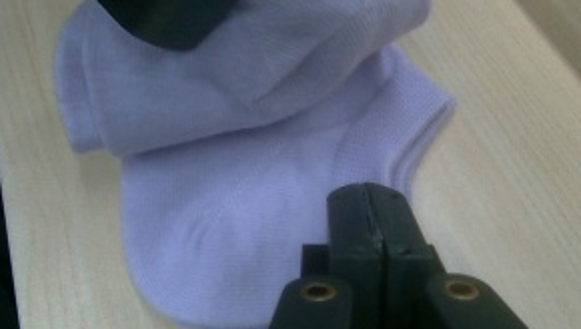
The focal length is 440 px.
is the camera less than 5.7 cm away from the point at [17, 191]
no
is the camera less than 30 cm away from the point at [175, 165]
yes
is the camera less than 6 cm away from the point at [547, 305]
no
is the camera less than 30 cm away from the point at [29, 29]
yes
is the camera less than 28 cm away from the point at [89, 255]
yes
is the camera less than 20 cm away from the point at [105, 223]
yes
Checking: how far is the point at [175, 165] from the point at [105, 223]? In cm, please. Leave out the unit.
2.6
Camera-to-point at [149, 63] range? In cm, please. Leave out the unit.
9.9
